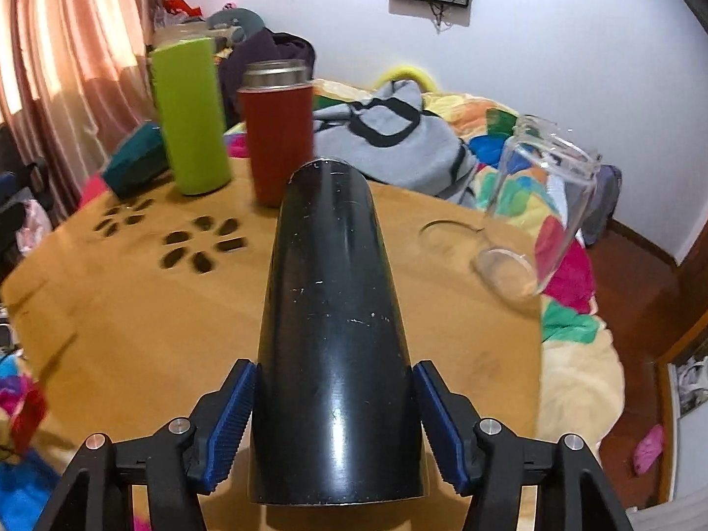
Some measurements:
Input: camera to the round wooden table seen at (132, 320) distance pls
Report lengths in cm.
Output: 17.6 cm.
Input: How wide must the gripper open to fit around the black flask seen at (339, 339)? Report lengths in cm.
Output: 5.6 cm.
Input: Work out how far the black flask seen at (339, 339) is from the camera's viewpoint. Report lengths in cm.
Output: 10.2 cm.
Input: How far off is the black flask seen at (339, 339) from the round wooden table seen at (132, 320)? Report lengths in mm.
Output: 157 mm.
